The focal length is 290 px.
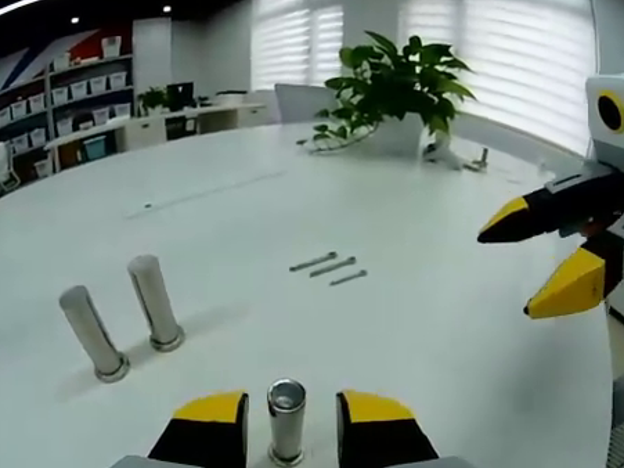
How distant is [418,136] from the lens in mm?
767

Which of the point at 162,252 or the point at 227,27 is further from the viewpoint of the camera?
the point at 227,27

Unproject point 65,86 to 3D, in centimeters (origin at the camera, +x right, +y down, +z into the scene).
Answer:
(-378.4, -254.0, 298.4)

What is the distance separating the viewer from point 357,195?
454 millimetres

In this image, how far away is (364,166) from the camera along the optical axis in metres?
0.63

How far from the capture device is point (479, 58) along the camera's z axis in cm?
176.9

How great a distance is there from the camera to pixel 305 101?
1.33 meters

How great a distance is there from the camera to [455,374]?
6.63 inches

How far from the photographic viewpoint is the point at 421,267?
284mm

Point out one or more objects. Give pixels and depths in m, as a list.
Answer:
- leafy green potted plant (392, 72): 0.679 m

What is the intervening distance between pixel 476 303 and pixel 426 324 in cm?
6.8

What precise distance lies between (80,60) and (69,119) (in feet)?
3.44

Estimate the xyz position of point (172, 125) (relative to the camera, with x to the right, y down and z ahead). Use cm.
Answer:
(-181.7, -150.5, 342.2)

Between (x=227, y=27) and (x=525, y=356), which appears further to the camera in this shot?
(x=227, y=27)

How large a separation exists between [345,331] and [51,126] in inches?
208.57

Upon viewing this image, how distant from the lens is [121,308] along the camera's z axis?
0.660 feet

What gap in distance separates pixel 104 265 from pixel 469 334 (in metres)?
0.35

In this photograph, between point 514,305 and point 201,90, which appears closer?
point 514,305
